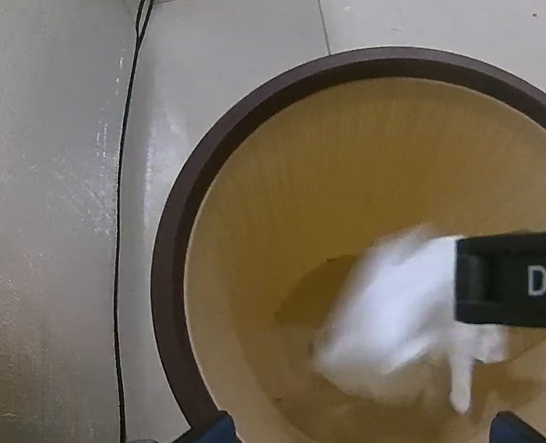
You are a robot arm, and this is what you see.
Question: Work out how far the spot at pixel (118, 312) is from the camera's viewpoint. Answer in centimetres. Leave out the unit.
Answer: 47.2

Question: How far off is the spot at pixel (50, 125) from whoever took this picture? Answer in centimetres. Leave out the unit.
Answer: 35.2

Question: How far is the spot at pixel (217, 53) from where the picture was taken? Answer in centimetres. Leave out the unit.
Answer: 59.5

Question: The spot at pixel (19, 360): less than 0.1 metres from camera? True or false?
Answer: false

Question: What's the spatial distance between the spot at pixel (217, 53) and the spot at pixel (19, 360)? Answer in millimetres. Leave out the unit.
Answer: 445

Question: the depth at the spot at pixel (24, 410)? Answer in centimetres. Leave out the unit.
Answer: 26.3

